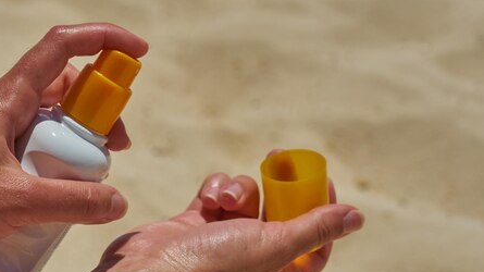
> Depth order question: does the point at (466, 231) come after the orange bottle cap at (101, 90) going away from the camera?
Yep.
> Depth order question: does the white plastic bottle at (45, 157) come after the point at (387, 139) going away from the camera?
Nope.
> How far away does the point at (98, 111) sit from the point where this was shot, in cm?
68 cm.
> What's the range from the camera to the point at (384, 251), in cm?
84 cm.
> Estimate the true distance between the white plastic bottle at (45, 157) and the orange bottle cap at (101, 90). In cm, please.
5 cm.
